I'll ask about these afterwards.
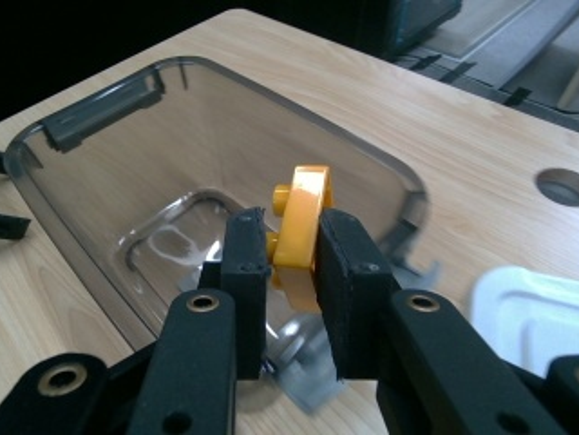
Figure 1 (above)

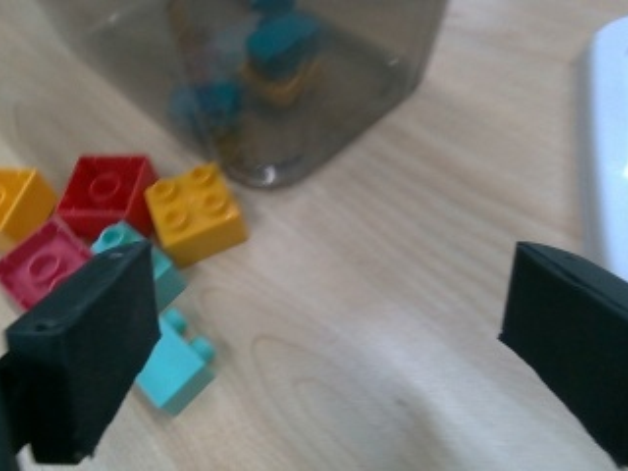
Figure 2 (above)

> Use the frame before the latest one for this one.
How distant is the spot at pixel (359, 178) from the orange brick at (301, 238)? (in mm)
151
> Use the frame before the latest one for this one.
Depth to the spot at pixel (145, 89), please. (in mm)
301
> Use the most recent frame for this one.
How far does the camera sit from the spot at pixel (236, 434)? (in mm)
139
